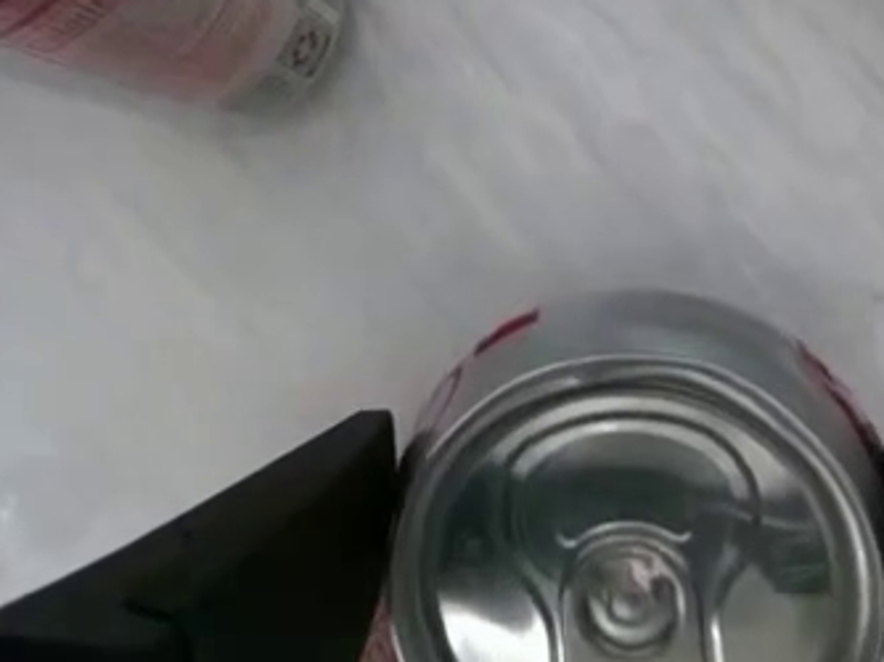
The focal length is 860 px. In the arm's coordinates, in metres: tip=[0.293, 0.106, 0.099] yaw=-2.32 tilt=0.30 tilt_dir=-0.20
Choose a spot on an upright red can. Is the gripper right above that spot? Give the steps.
Upright red can: at (639, 546)
Going straight down, the gripper lands at: (649, 452)
Offset right in the picture ≈ 0.000 m
Offset up in the picture ≈ -0.006 m
Picture right, in the arm's axes = (cos(yaw), sin(yaw)) = (cos(-2.32), sin(-2.32)) = (-0.681, -0.732)
Picture up, in the arm's axes = (-sin(yaw), cos(yaw)) = (0.732, -0.681)
Move = offset right × picture right + offset up × picture up = 0.000 × (-0.681, -0.732) + (-0.006) × (0.732, -0.681) = (-0.004, 0.004) m
Target = tip + move = (0.293, 0.106) + (-0.004, 0.004) = (0.289, 0.110) m
Distance to move = √((-0.004)² + 0.004²) = 0.006 m
Lined up (within 0.02 m)? 0.006 < 0.02, so yes
